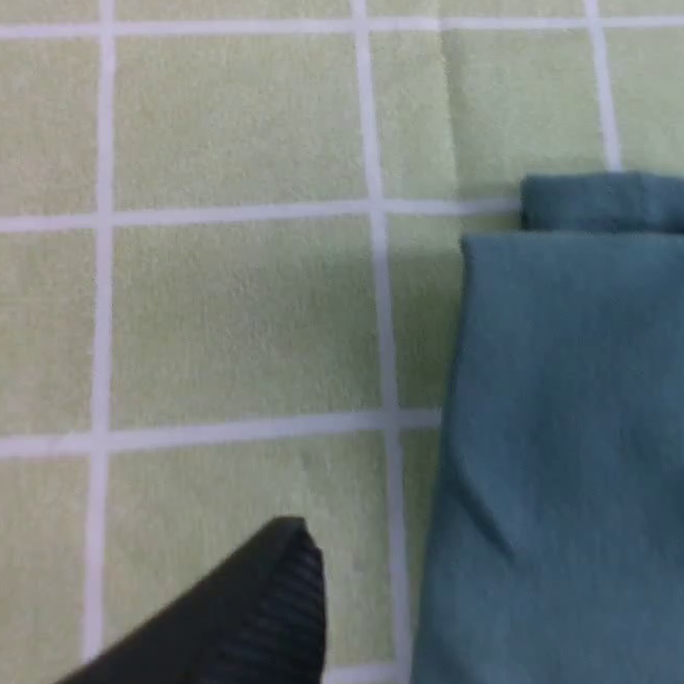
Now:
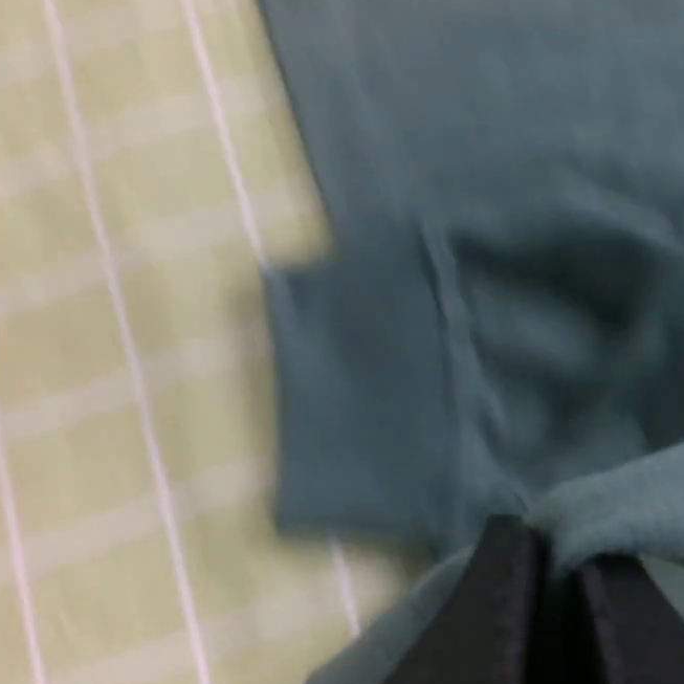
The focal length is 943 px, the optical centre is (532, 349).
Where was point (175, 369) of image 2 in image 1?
out of view
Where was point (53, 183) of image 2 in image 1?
out of view
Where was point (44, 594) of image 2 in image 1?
out of view
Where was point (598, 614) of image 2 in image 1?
on the gripper
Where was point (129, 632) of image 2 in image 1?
out of view
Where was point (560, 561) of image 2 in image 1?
on the gripper
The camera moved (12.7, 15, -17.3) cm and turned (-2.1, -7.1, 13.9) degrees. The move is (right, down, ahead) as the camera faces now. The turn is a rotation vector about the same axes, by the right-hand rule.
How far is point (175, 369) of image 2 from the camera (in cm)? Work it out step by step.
Match in image 1: out of view, so can't triangulate
Estimated depth ≈ 30.4 cm
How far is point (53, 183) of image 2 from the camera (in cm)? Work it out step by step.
Match in image 1: out of view, so can't triangulate
Estimated depth ≈ 32.4 cm
